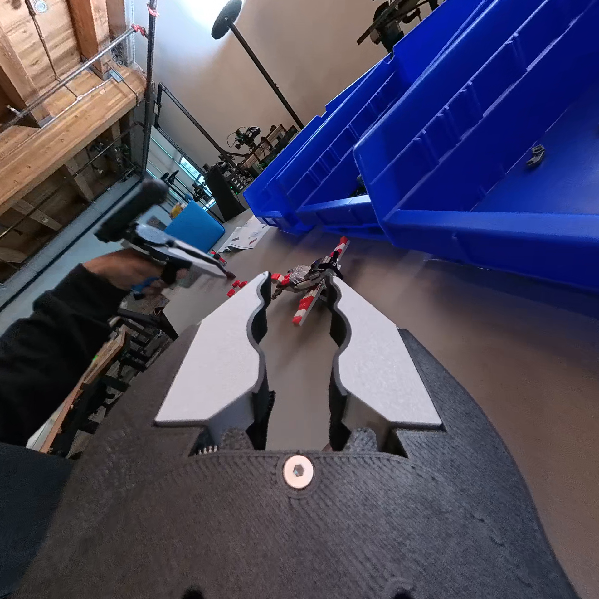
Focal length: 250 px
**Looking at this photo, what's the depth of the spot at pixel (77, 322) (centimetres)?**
About 37.3 centimetres.

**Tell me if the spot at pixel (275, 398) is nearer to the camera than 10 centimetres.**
no

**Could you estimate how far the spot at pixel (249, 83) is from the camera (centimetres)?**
Around 322.7 centimetres.

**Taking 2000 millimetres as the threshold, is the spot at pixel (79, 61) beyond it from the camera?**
yes

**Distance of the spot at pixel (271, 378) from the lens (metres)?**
Its depth is about 0.248 metres.

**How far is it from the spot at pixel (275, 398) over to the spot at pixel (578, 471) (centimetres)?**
18.5 centimetres or so.

